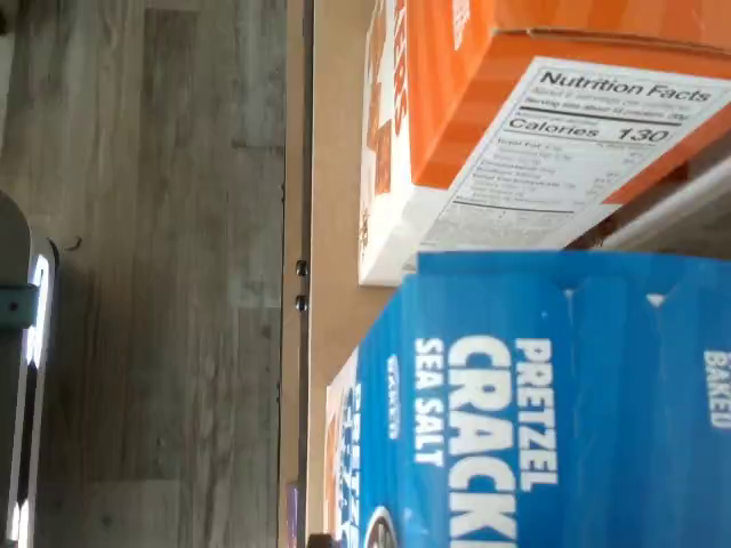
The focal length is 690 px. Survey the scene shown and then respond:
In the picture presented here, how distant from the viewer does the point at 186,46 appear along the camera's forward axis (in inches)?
45.07

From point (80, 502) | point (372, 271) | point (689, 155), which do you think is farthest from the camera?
point (80, 502)

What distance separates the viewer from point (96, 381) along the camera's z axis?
3.255 ft

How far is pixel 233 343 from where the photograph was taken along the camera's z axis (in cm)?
103.4

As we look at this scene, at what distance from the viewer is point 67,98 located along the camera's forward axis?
1.09 meters

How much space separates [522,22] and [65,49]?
3.786 ft

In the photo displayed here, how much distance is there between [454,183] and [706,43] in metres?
0.08

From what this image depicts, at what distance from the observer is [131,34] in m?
1.14

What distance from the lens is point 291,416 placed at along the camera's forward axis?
0.95 metres

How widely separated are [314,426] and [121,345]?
2.529ft

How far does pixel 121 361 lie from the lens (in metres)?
1.00

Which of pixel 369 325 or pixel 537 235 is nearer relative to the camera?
pixel 537 235

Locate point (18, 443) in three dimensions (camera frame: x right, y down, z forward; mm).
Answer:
(-345, 152, 671)

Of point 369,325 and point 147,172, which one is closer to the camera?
point 369,325

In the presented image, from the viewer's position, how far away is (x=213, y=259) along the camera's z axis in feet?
3.48

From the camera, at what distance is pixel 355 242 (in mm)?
345

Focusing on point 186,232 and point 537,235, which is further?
point 186,232

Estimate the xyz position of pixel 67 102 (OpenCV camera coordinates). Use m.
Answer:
(-0.483, -0.289, 1.090)

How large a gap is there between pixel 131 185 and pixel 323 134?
798mm

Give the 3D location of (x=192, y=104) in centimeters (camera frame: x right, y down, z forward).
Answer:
(-29.6, -29.5, 112.1)

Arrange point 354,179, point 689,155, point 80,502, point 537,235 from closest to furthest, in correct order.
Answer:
point 689,155 → point 537,235 → point 354,179 → point 80,502

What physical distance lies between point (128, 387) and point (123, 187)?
30.8cm

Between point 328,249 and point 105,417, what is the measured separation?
0.76m
